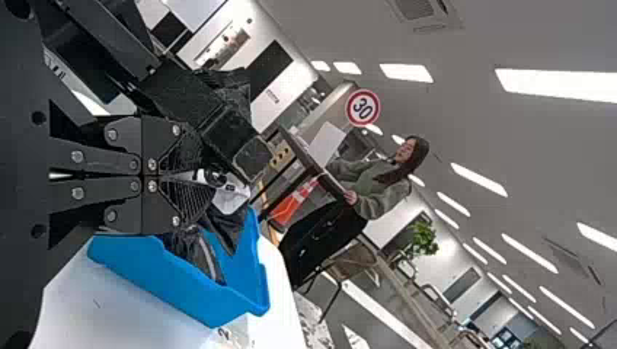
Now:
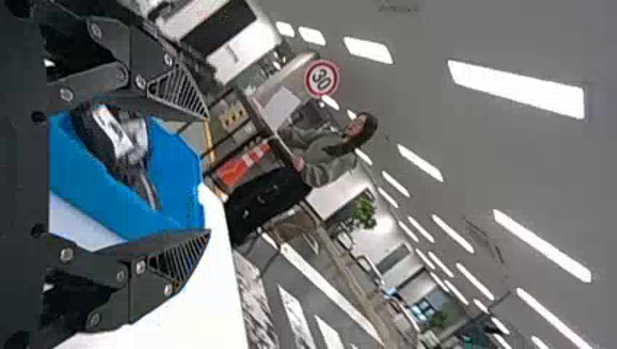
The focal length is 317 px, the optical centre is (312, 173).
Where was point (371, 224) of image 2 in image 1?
[433, 249]
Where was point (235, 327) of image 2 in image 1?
out of view
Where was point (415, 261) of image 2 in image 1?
[488, 285]
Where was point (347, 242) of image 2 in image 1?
[408, 270]
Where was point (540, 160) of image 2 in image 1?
out of view
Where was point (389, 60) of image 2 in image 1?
[429, 79]
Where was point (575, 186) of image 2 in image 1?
out of view
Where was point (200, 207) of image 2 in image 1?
[261, 266]
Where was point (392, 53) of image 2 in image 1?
[431, 71]
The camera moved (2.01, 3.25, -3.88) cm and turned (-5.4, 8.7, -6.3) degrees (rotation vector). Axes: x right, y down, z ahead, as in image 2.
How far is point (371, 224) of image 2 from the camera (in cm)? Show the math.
Match in image 1: (433, 249)
Lens distortion: small
Without the rotation = (433, 249) rotated by (5.4, -8.7, 6.3) degrees = (372, 225)
Shift in x = 372 − 371 = 1 px, too small to triangulate
Estimated depth ≈ 781.6 cm
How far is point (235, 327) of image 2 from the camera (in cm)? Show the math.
Match in image 1: out of view, so can't triangulate
Estimated depth ≈ 52.0 cm
